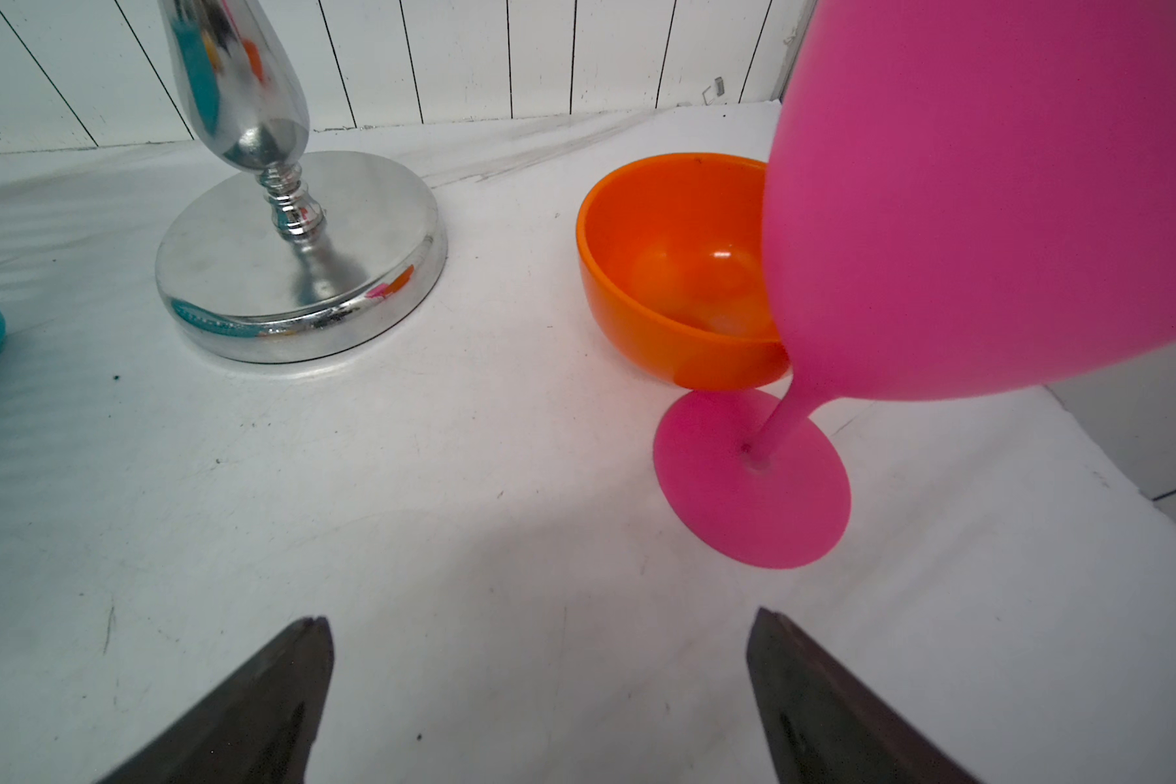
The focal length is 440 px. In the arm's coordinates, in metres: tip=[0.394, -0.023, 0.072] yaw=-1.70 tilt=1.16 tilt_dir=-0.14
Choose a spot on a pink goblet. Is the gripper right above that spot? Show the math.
Pink goblet: pixel (978, 203)
Spot straight below the gripper: (537, 687)
Error right in the image ≈ 0.063 m
Error up in the image ≈ 0.040 m
Image right, in the arm's axes = (cos(yaw), sin(yaw)) = (cos(-1.70), sin(-1.70)) = (-0.129, -0.992)
Image up, in the arm's axes = (-sin(yaw), cos(yaw)) = (0.992, -0.129)
Move = error right * image right + error up * image up = 0.063 * (-0.129, -0.992) + 0.040 * (0.992, -0.129) = (0.032, -0.068) m
New position = tip + move = (0.394, -0.023) + (0.032, -0.068) = (0.426, -0.091) m
Distance to move = sqrt(0.032^2 + (-0.068)^2) = 0.075 m
Lined up (within 0.02 m)? 0.075 >= 0.02, so no
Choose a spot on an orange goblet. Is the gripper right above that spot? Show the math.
Orange goblet: pixel (659, 285)
Spot straight below the gripper: (537, 687)
Error right in the image ≈ 0.059 m
Error up in the image ≈ 0.156 m
Image right, in the arm's axes = (cos(yaw), sin(yaw)) = (cos(-1.70), sin(-1.70)) = (-0.129, -0.992)
Image up, in the arm's axes = (-sin(yaw), cos(yaw)) = (0.992, -0.129)
Move = error right * image right + error up * image up = 0.059 * (-0.129, -0.992) + 0.156 * (0.992, -0.129) = (0.147, -0.079) m
New position = tip + move = (0.394, -0.023) + (0.147, -0.079) = (0.541, -0.102) m
Distance to move = sqrt(0.147^2 + (-0.079)^2) = 0.167 m
Lined up (within 0.02 m)? 0.167 >= 0.02, so no
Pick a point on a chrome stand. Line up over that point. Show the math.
Chrome stand: pixel (305, 272)
Spot straight below the gripper: (537, 687)
Error right in the image ≈ -0.114 m
Error up in the image ≈ 0.157 m
Image right, in the arm's axes = (cos(yaw), sin(yaw)) = (cos(-1.70), sin(-1.70)) = (-0.129, -0.992)
Image up, in the arm's axes = (-sin(yaw), cos(yaw)) = (0.992, -0.129)
Move = error right * image right + error up * image up = -0.114 * (-0.129, -0.992) + 0.157 * (0.992, -0.129) = (0.170, 0.093) m
New position = tip + move = (0.394, -0.023) + (0.170, 0.093) = (0.564, 0.070) m
Distance to move = sqrt(0.170^2 + 0.093^2) = 0.194 m
Lined up before the move (within 0.02 m)? 0.194 >= 0.02, so no
